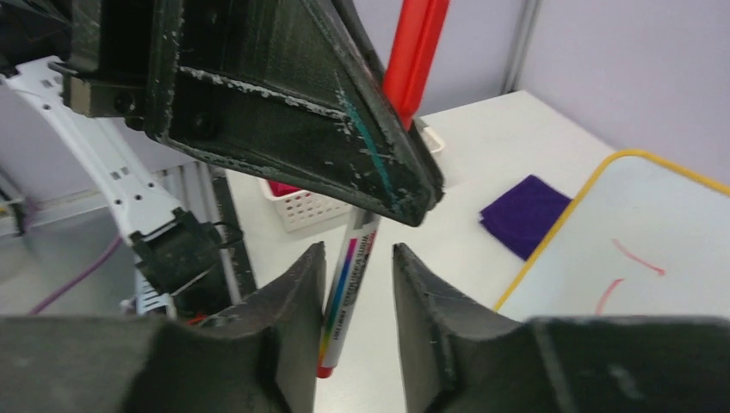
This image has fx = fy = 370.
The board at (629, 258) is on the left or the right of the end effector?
Right.
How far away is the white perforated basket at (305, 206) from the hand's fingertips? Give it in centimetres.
42.2 centimetres.
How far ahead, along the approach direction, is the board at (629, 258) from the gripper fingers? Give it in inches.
3.4 inches.
